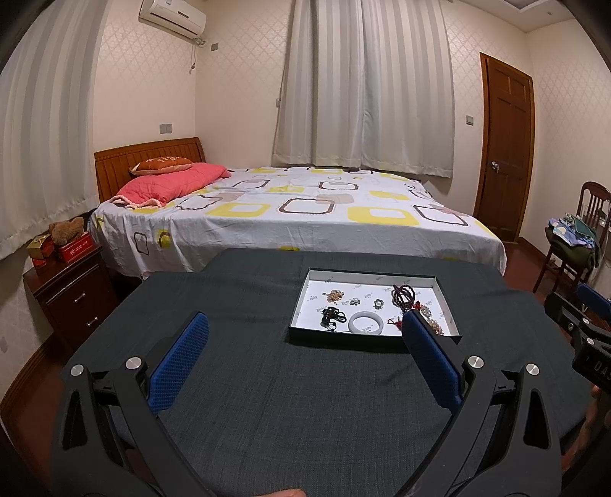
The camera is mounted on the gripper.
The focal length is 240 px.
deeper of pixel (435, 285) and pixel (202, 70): pixel (202, 70)
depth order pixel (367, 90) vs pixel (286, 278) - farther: pixel (367, 90)
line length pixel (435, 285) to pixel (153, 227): 1.072 m
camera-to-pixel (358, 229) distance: 0.757 m
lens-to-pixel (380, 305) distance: 0.485 m
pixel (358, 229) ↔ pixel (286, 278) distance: 0.306 m
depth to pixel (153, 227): 0.881 m
